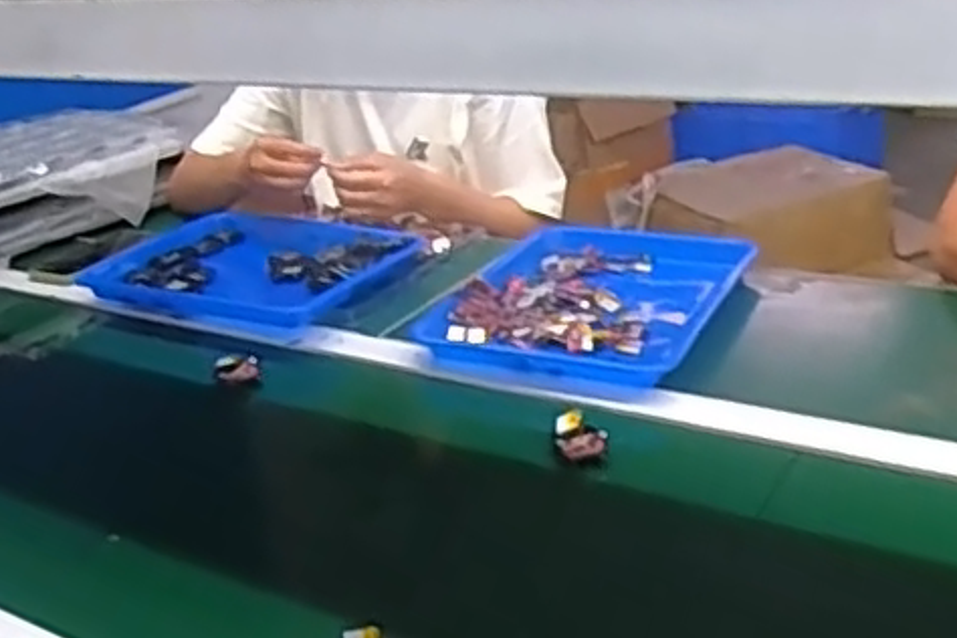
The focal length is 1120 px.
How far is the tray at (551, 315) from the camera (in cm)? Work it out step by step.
Opposite edges: (408, 336), (755, 249)
Physical size: about 35.4 cm
Size in pixels = sqrt((755 - 408)^2 + (336 - 249)^2) = 358 px
Distance from the camera = focal length * physical size / size in pixels = 1120 * 35.4 / 358 = 110.7 cm
